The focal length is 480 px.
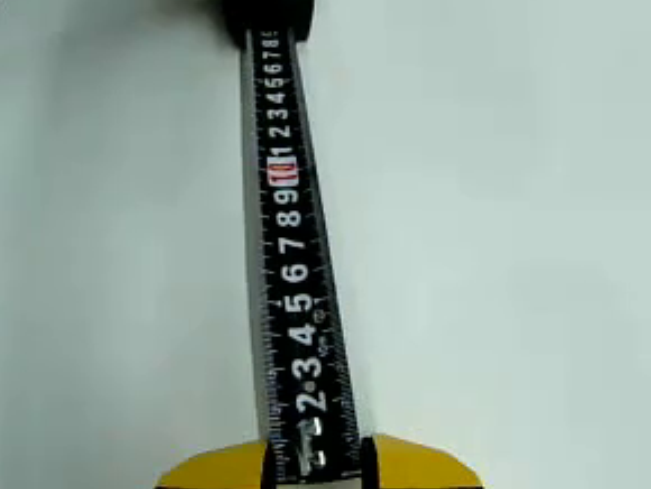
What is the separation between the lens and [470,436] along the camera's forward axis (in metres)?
0.130

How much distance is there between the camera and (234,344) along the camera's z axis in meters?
0.145

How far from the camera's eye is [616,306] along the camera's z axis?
0.487 ft

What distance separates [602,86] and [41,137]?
27.9 centimetres

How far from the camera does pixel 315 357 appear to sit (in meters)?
0.132

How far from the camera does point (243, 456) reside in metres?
0.094

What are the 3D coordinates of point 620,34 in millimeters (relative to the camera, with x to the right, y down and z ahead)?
(182, -124, 229)

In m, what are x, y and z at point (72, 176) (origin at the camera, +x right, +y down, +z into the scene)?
(-0.107, -0.027, 0.180)

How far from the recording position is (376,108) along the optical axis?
0.194 meters

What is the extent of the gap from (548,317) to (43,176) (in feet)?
0.684

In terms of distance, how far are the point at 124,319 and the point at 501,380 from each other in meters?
0.124

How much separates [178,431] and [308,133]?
117mm

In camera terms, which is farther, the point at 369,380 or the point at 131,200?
the point at 131,200

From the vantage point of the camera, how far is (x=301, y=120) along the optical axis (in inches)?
7.20

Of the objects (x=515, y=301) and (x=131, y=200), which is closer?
(x=515, y=301)

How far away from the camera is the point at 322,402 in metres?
0.124

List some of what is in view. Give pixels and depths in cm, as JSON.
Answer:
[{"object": "blade", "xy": [288, 245], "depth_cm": 15.3}]

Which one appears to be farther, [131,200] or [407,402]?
[131,200]
